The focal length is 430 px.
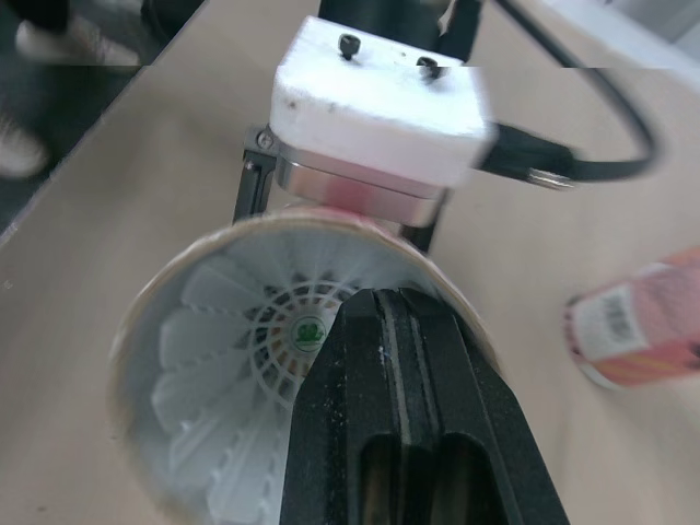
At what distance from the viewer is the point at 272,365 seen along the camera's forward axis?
127 millimetres

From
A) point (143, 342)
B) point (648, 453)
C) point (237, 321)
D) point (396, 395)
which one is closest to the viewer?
point (396, 395)

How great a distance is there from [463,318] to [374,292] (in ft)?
0.062

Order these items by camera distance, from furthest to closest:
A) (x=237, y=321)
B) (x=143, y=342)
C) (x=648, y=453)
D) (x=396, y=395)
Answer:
(x=648, y=453)
(x=237, y=321)
(x=143, y=342)
(x=396, y=395)

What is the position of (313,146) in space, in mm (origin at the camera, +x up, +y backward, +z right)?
(25, -92, -8)

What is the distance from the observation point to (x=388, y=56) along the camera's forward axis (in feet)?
0.334

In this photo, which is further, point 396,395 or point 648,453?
point 648,453

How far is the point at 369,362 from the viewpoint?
0.066m

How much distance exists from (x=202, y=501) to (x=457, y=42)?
0.147 metres

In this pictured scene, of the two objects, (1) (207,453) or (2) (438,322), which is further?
(1) (207,453)

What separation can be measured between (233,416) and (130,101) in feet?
0.664

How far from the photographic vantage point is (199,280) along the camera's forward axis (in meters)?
0.097

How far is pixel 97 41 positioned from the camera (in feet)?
3.432

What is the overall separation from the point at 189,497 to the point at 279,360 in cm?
4.4

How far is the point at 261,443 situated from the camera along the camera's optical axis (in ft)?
0.365

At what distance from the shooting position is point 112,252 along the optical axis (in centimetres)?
19.9

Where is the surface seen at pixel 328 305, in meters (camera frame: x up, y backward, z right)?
(-0.012, -0.130, -0.007)

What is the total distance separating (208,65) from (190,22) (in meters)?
0.038

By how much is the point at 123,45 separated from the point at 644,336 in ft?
4.183

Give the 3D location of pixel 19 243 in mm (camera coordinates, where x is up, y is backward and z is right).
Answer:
(10, -187, -144)

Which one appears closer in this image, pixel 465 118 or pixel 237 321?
pixel 465 118

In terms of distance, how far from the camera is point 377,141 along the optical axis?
9.0 centimetres

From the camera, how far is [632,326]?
244mm
